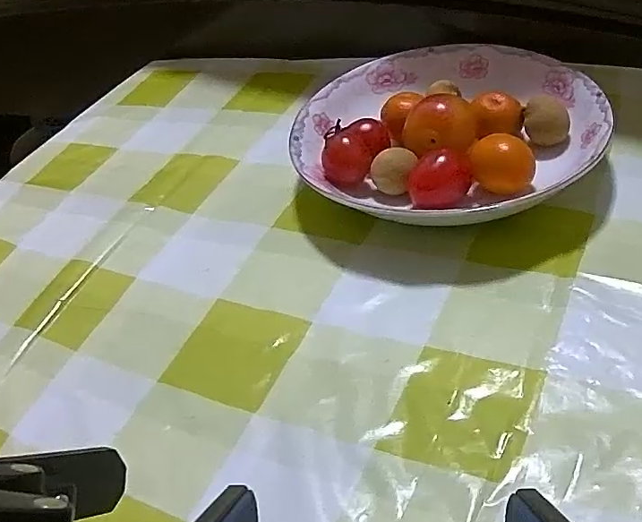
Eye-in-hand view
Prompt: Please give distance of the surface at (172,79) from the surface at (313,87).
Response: 14.1 centimetres

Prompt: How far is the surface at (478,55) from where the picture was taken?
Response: 42.1 centimetres

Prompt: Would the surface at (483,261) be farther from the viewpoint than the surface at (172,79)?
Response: nope

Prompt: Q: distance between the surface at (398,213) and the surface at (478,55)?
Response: 17.2 centimetres

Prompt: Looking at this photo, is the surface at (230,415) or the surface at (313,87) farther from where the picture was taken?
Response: the surface at (313,87)

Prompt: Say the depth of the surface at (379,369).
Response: 28.5 centimetres

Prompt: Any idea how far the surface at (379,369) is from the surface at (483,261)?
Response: 8.0 centimetres

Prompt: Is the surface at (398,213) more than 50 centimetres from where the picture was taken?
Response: nope

